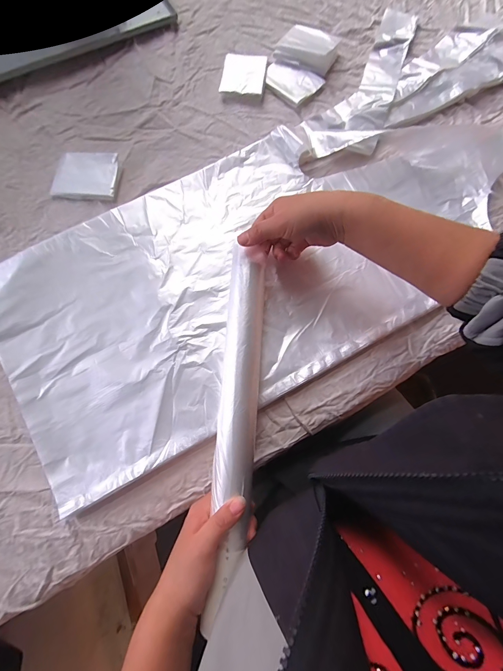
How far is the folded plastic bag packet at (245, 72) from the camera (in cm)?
45.5
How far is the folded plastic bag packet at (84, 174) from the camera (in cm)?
41.2
